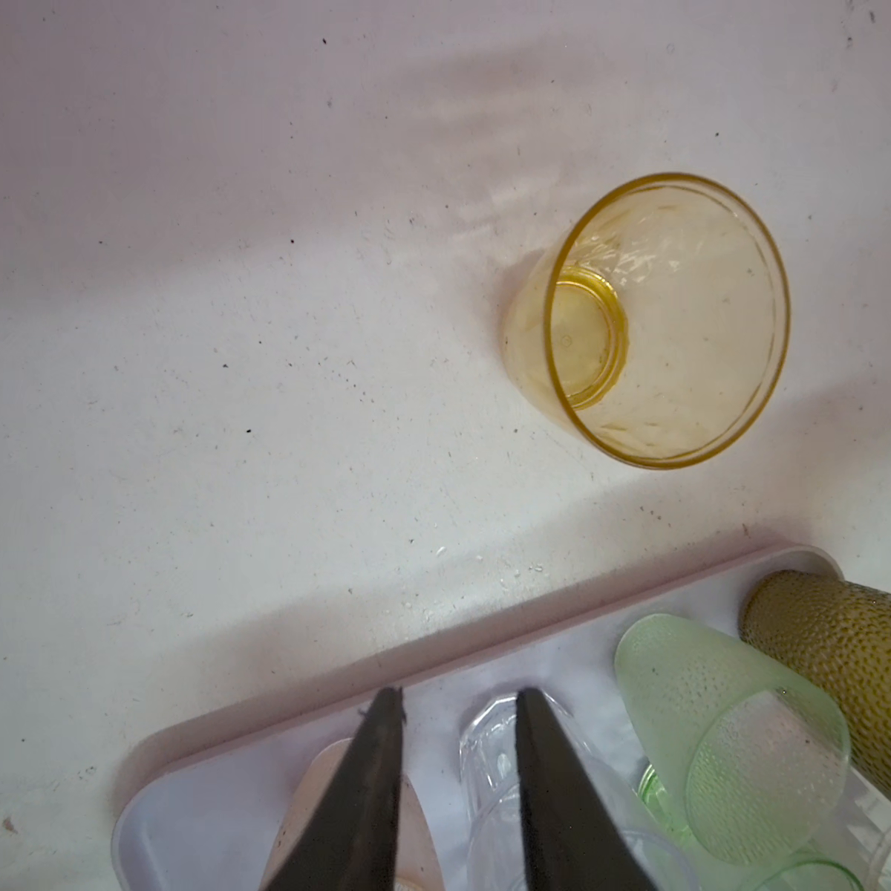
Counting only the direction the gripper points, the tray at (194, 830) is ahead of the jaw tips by 71 mm.
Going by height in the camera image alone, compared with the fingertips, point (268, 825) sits lower.
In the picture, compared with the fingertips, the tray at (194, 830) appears lower.
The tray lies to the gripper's left.
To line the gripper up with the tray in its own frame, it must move 170 mm down.
